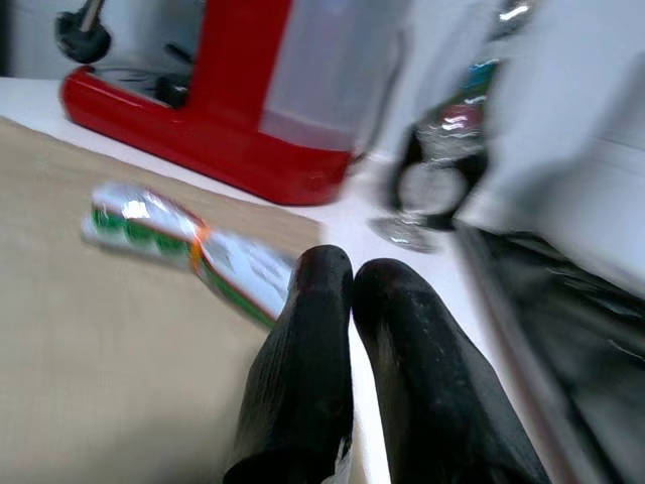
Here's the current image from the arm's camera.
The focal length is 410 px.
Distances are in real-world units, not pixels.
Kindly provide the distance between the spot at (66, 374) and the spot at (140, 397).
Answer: approximately 2.5 cm
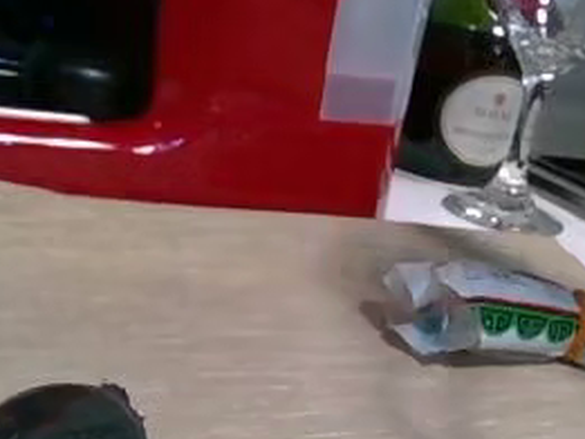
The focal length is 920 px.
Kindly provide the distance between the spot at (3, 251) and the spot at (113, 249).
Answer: approximately 3.8 cm
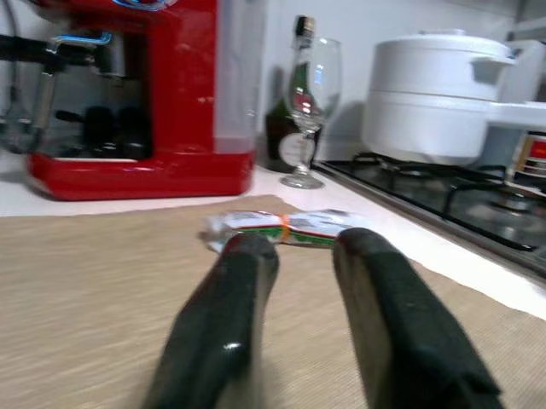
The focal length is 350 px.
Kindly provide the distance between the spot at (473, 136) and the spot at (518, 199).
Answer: approximately 12.2 cm
